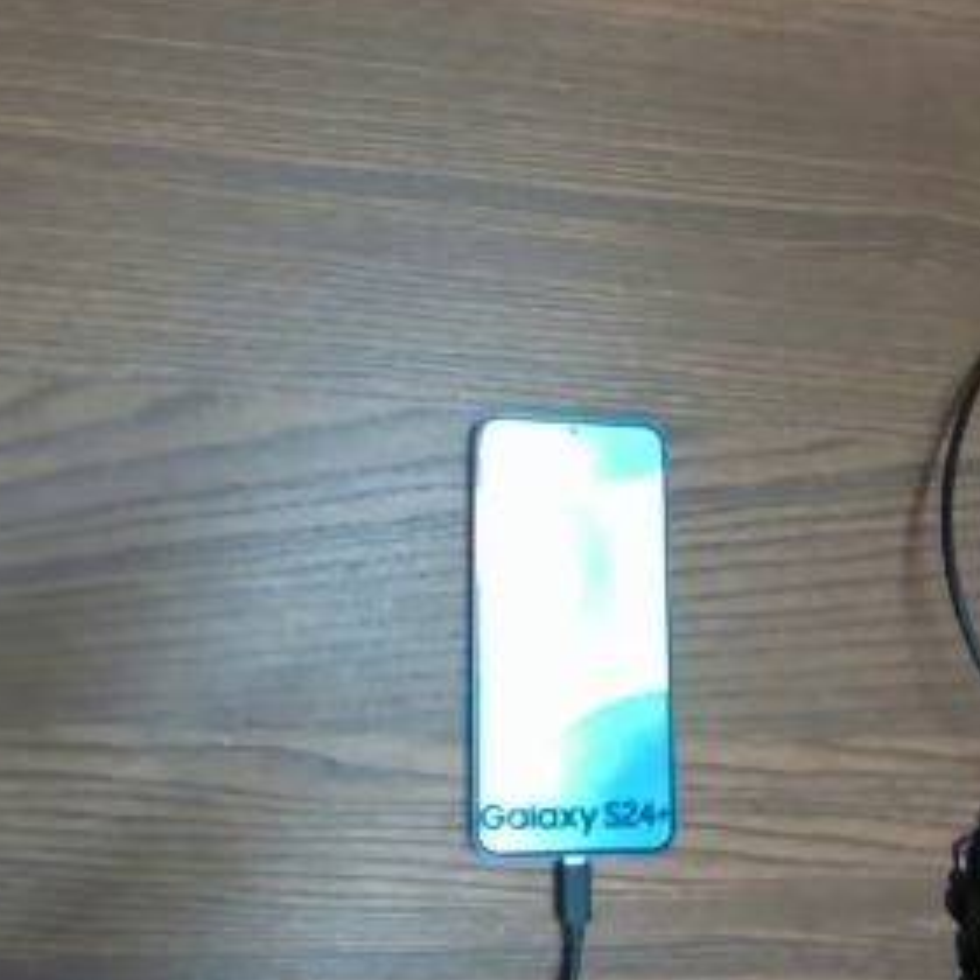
[INFO] the phone seen at column 568, row 474 length: 15.5 centimeters
[INFO] the phone seen at column 568, row 474 measured width: 7.4 centimeters
